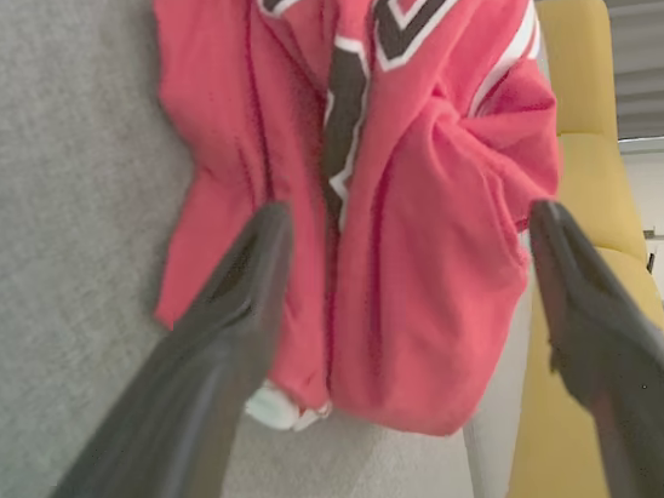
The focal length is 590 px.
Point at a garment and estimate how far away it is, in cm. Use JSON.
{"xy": [370, 170], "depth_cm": 14.5}
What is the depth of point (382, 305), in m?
0.158
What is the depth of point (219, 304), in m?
0.082
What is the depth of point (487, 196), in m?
0.143
